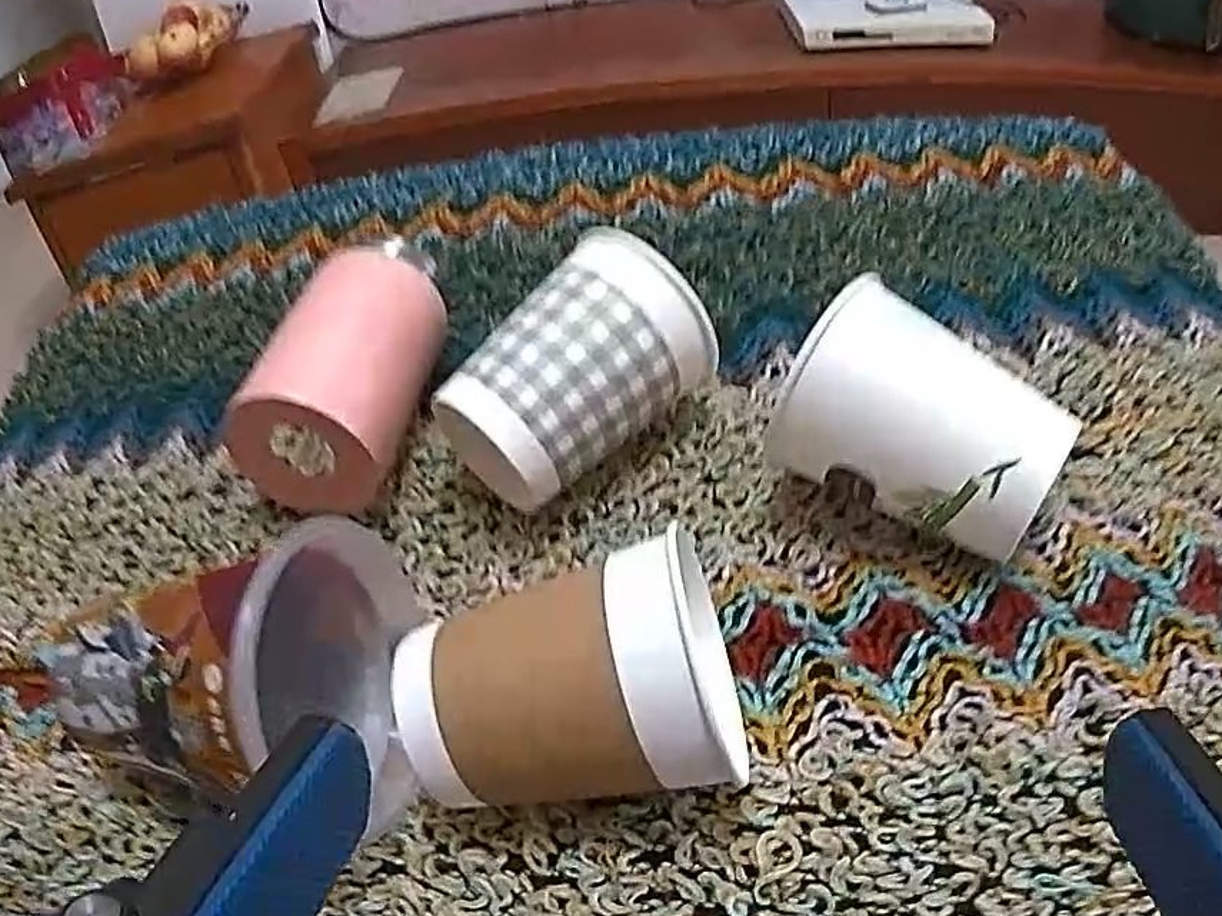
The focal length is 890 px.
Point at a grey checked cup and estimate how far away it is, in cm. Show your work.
Location: (585, 372)
Edge pixels: (512, 311), (640, 434)
Size in pixels = √((640 − 512)² + (434 − 311)²) = 178 px
Real size ≈ 6.1 cm
Depth = focal length × real size / size in pixels = 890 × 6.1 / 178 = 30.5 cm
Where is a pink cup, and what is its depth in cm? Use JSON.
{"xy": [335, 379], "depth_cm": 28.3}
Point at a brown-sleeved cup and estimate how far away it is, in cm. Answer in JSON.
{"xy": [570, 686], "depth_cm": 20.4}
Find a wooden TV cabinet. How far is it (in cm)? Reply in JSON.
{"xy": [799, 100], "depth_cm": 123.5}
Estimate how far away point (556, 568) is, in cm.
29.5
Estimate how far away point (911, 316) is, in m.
0.28
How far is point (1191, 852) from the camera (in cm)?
8.1
